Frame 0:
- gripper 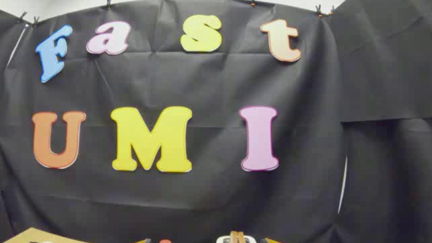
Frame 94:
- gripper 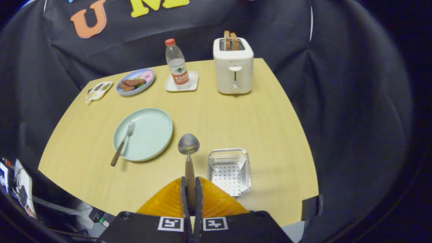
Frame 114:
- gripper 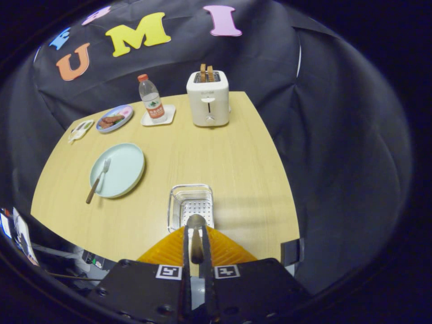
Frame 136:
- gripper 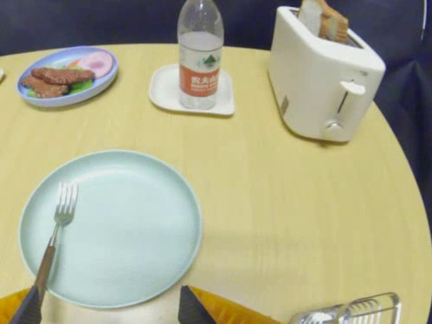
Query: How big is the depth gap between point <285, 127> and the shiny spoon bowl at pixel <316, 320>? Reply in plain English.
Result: Depth-wise, point <285, 127> exceeds the shiny spoon bowl at pixel <316, 320> by 0.210 m.
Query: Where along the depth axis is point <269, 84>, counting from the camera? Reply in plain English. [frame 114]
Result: Point <269, 84> sits 0.708 m from the camera.
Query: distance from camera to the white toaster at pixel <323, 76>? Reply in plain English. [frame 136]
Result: The white toaster at pixel <323, 76> is at a depth of 0.338 m.
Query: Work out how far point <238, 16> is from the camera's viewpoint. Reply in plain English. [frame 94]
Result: The distance between the camera and point <238, 16> comes out to 0.584 m.
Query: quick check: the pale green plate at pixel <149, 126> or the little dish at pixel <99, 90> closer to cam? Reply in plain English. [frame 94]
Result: Comparing the pale green plate at pixel <149, 126> and the little dish at pixel <99, 90>, the smaller distance from the camera belongs to the pale green plate.
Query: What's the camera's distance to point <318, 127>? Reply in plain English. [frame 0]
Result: Point <318, 127> has a depth from the camera of 0.896 m.
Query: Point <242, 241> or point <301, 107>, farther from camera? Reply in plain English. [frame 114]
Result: Checking point <242, 241> against point <301, 107>, the farther from the camera turns out to be point <301, 107>.
